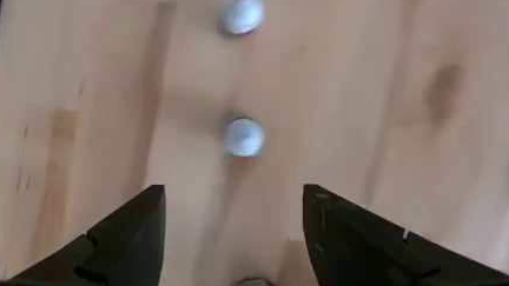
**Question:** Before the grasp: does the white cap at pixel (244, 132) fit within a 3 centimetres grip aperture?
**Answer:** Yes

